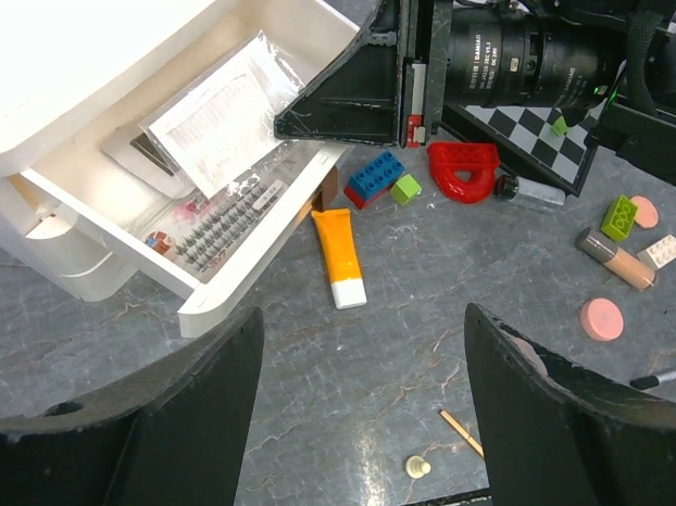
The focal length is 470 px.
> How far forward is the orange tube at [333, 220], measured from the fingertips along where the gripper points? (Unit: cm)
29.2cm
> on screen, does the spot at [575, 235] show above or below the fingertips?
above
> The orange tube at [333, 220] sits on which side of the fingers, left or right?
left
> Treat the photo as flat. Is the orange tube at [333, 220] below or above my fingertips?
above
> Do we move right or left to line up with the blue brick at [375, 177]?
right
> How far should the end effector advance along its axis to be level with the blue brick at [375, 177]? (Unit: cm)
33.8cm
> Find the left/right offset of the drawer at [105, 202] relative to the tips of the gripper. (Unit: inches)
6.9in left
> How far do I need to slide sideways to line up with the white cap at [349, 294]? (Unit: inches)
0.7in left
